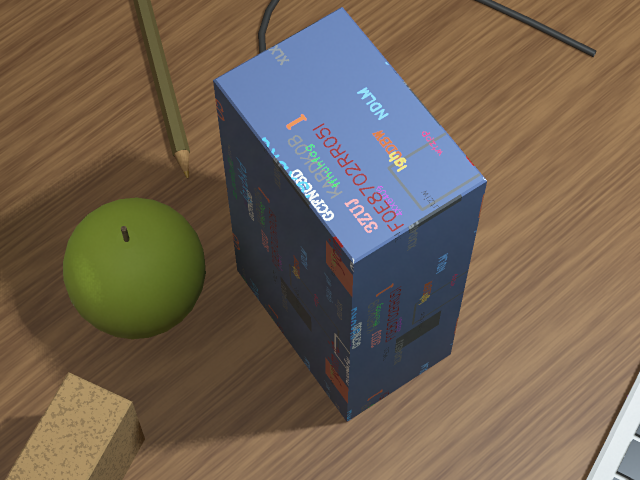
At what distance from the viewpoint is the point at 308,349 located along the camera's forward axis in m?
0.621

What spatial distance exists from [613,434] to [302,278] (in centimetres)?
15.7

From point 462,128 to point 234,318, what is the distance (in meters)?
0.146

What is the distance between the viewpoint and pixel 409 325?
0.577 meters

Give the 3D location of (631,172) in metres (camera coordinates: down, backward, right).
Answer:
(-0.032, -0.687, 0.147)

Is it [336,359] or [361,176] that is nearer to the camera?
[361,176]

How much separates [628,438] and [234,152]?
211 mm

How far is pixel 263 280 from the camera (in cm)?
62.6

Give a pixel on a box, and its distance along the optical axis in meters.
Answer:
(347,209), 0.495 meters

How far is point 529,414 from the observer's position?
2.080 feet

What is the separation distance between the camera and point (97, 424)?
58.1 cm

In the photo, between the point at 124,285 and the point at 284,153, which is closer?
the point at 284,153

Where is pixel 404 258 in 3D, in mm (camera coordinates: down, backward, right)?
(7, -512, 30)

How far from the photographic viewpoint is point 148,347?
0.648 m

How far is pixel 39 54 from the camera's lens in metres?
0.717

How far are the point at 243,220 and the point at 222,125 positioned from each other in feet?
0.213

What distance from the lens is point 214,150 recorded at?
0.693 metres

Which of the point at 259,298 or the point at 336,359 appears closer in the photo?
the point at 336,359
